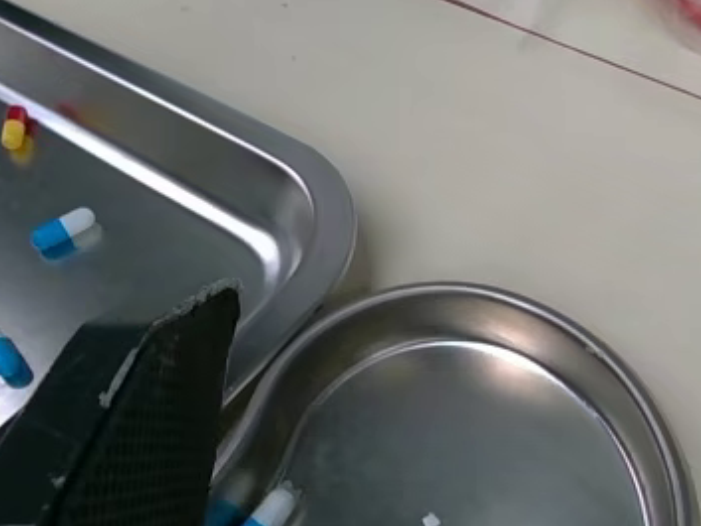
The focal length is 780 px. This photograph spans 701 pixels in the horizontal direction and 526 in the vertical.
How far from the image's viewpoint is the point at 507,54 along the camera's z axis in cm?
30.8

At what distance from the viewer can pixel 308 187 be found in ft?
0.789

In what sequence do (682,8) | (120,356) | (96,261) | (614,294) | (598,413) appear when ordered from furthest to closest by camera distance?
(682,8) → (96,261) → (614,294) → (598,413) → (120,356)

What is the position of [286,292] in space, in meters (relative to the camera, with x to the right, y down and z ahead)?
(-0.017, 0.008, 0.216)

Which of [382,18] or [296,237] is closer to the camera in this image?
[296,237]

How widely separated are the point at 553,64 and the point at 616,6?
0.166 feet

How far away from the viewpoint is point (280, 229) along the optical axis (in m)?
0.248

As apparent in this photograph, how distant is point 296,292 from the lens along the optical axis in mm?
215

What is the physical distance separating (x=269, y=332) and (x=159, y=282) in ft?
0.196

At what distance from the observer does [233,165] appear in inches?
10.26

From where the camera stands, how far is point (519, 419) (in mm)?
200

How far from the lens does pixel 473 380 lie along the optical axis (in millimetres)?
208

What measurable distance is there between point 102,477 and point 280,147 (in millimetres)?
194

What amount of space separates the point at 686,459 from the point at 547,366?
0.139ft

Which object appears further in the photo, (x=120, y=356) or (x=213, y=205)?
(x=213, y=205)

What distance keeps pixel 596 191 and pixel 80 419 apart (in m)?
0.218

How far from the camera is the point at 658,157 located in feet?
0.859

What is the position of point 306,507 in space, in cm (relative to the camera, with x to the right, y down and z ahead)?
(-1.1, 6.1, 19.7)

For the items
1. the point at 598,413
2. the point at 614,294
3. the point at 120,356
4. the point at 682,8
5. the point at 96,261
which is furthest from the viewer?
the point at 682,8

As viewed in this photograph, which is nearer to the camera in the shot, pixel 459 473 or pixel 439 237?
pixel 459 473

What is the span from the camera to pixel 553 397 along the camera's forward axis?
0.198 m

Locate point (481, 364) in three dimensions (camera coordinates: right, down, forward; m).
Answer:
(0.036, 0.028, 0.209)

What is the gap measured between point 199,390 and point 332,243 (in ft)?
0.455
